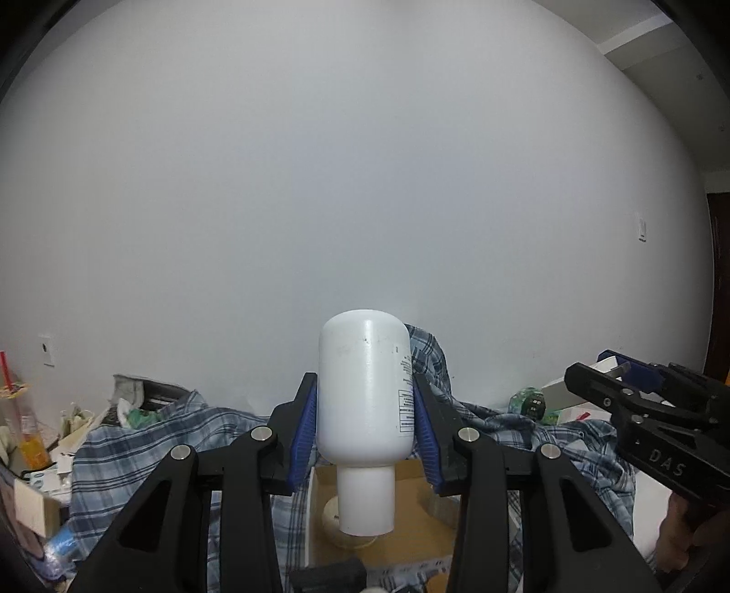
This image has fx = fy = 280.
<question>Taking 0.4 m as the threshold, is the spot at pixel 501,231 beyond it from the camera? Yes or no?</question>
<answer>yes</answer>
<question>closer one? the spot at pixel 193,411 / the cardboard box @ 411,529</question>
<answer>the cardboard box @ 411,529</answer>
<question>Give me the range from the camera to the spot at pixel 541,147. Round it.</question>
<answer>0.56 m</answer>
